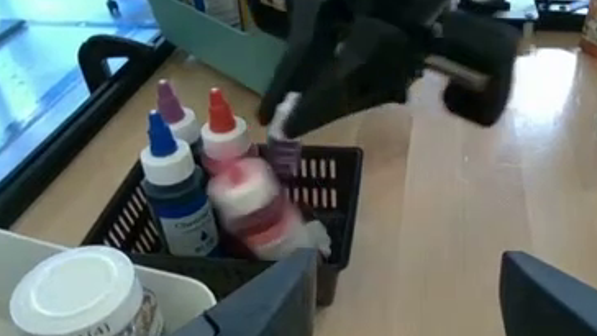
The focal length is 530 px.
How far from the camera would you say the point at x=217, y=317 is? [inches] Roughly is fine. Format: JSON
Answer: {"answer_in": 3}
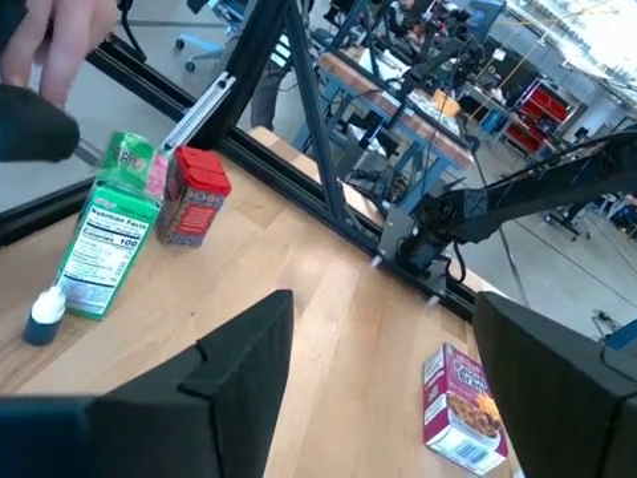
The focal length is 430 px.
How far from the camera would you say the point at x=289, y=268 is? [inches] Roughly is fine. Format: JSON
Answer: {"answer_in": 21}
